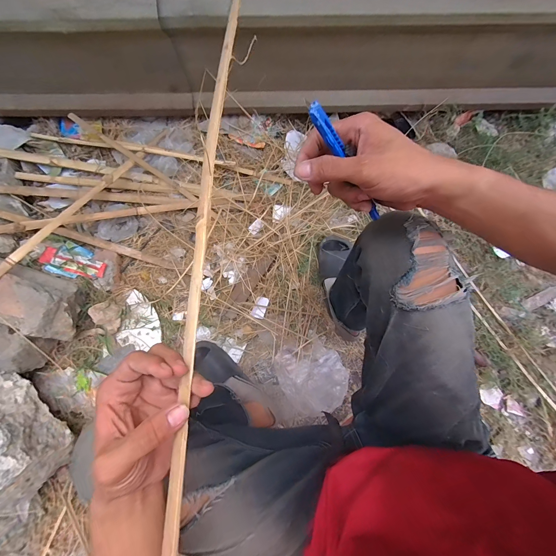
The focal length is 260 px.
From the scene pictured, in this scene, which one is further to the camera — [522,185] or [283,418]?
[283,418]

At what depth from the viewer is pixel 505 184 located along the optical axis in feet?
0.781

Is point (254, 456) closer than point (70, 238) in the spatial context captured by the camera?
Yes

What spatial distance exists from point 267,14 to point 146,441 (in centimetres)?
89.3

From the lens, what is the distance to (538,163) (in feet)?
2.987

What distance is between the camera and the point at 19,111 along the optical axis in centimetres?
88.3

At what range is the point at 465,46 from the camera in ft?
2.454

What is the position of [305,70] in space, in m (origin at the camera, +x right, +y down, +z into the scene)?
(0.090, -0.671, 0.842)

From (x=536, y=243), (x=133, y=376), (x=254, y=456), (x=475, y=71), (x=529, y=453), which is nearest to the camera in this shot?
(x=133, y=376)

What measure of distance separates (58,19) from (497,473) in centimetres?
121.1

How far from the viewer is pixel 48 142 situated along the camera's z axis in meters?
0.914

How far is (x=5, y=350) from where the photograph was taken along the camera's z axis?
0.649 m

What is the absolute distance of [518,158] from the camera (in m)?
0.905

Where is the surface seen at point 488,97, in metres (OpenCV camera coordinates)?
(0.737, -0.630, 0.912)

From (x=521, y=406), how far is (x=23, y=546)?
4.460ft

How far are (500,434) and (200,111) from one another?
4.399 ft

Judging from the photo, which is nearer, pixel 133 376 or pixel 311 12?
pixel 133 376

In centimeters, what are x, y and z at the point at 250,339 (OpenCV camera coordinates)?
(-8.6, 19.0, 80.5)

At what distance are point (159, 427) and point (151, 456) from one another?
0.204 feet

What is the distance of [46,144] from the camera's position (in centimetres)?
91.3

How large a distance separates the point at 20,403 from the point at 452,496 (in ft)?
2.851

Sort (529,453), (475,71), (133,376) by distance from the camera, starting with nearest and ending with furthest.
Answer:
(133,376) < (529,453) < (475,71)

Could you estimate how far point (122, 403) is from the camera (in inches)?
9.30
